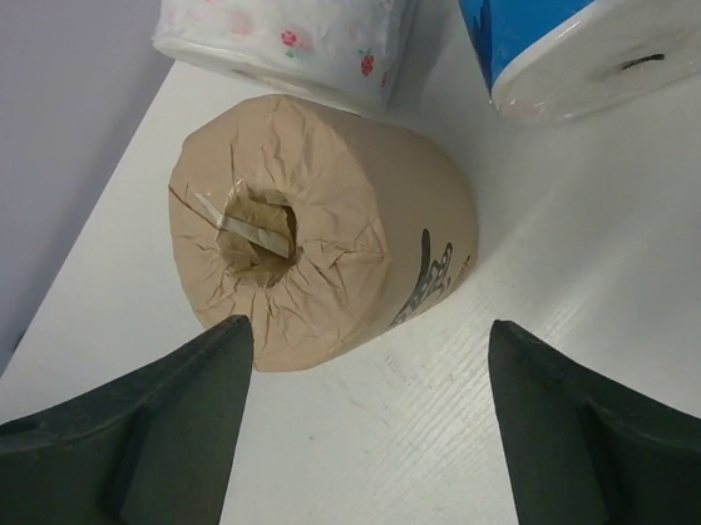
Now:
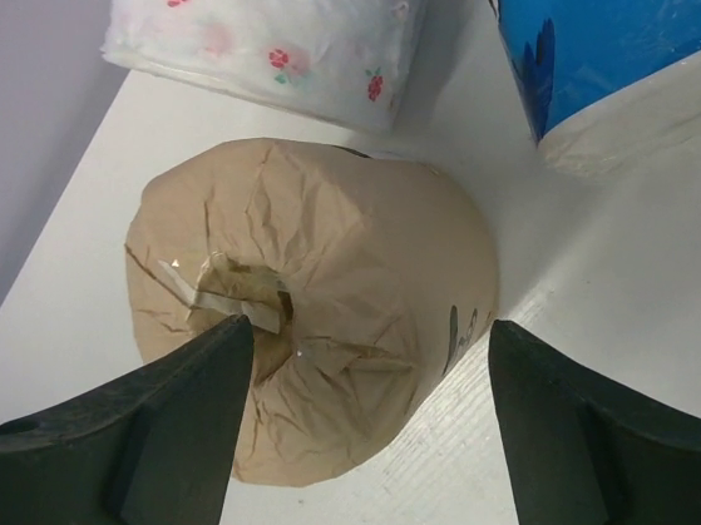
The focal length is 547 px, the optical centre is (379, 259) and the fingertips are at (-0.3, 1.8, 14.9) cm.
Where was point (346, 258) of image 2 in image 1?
[336, 179]
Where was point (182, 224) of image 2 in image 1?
[213, 163]
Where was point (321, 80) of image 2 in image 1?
[322, 56]
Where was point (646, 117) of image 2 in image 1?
[561, 66]
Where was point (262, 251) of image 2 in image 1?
[273, 177]
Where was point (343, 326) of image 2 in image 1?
[332, 230]
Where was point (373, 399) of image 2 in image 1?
[356, 287]
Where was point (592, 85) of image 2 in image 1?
[516, 42]
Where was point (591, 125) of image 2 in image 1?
[519, 74]
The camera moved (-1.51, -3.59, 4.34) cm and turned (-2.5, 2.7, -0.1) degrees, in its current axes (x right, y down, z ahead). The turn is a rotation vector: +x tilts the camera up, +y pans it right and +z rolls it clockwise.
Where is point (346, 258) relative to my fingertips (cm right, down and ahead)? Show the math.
In image 1: (336, 179)
Lens distortion: small
With the camera's turn undone = (336, 179) rotated by (2.5, -2.7, 0.1) degrees = (310, 154)
Disparity in y = 154 - 258 = -104 px
Pixels from centre = 154 - 259 = -105 px
Depth = (focal length * move down - pixels from centre * move ahead) / disparity = (547 * (-3.59) - (-105) * 4.34) / (-104) = (-1963.73 - (-455.7)) / (-104) = -1508.03 / (-104) = 14.5 cm
Right of the camera = (x - centre x) * depth / focal length = (346 - 379) * 14.5 / 547 = -0.9 cm
Down from the camera = (y - centre y) * depth / focal length = (258 - 259) * 14.5 / 547 = 0.0 cm
From the fingertips = (right, down, depth) - fingertips = (-0.9, 0.0, 14.5) - (-0.3, 1.8, 14.9) = (-0.6, -1.8, -0.4) cm
Would closing now pinch that exact spot? maybe
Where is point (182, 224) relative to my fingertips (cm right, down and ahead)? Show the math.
In image 1: (213, 163)
Lens distortion: small
With the camera's turn undone = (213, 163) rotated by (2.5, -2.7, 0.1) degrees = (183, 136)
Disparity in y = 136 - 224 = -88 px
Pixels from centre = 136 - 259 = -123 px
Depth = (focal length * move down - pixels from centre * move ahead) / disparity = (547 * (-3.59) - (-123) * 4.34) / (-88) = (-1963.73 - (-533.82)) / (-88) = -1429.91 / (-88) = 16.2 cm
Right of the camera = (x - centre x) * depth / focal length = (182 - 379) * 16.2 / 547 = -5.8 cm
Down from the camera = (y - centre y) * depth / focal length = (224 - 259) * 16.2 / 547 = -1.0 cm
From the fingertips = (right, down, depth) - fingertips = (-5.8, -1.0, 16.2) - (-0.3, 1.8, 14.9) = (-5.5, -2.8, 1.3) cm
Would closing now pinch that exact spot? no
